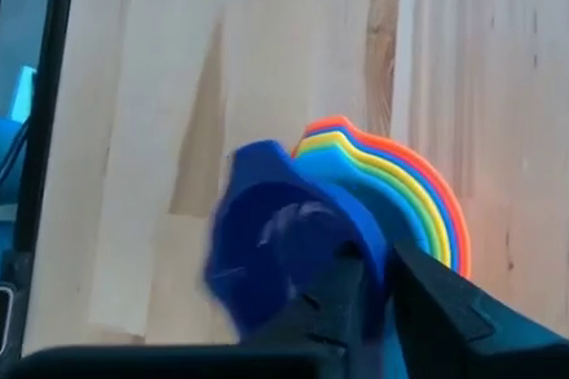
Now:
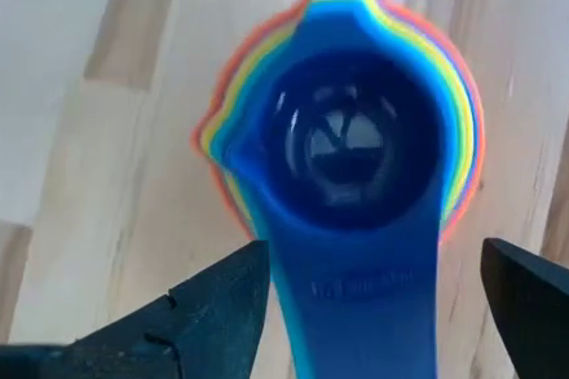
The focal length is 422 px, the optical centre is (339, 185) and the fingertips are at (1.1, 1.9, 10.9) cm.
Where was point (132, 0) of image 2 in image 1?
[196, 149]
